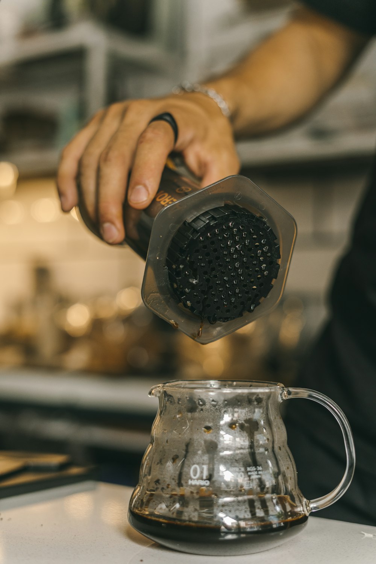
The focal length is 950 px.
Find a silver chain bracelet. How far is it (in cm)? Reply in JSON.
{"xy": [205, 92], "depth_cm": 76.1}
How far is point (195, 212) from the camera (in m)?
0.558
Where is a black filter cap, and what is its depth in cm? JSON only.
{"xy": [222, 263], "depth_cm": 56.3}
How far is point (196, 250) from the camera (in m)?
0.558
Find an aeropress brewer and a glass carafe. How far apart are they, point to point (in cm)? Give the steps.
Aeropress brewer: at (209, 251), depth ≈ 55.9 cm
Glass carafe: at (225, 468), depth ≈ 51.5 cm
Difference across the image ≈ 11.9 cm
Depth difference = 55.9 - 51.5 = 4.4 cm
Straight-line distance = √(difference across the image² + depth difference²) = √(11.9² + 4.4²) = 12.7 cm
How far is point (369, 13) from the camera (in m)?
0.835
